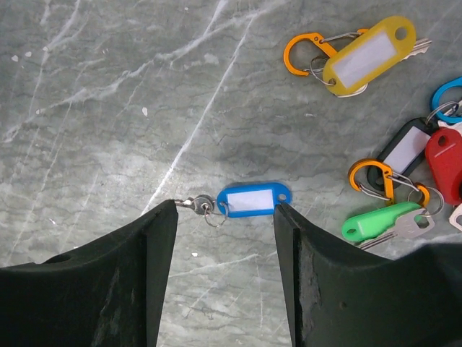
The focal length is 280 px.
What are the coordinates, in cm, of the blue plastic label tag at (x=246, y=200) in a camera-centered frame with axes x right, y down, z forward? (0.7, 1.9, 18.7)
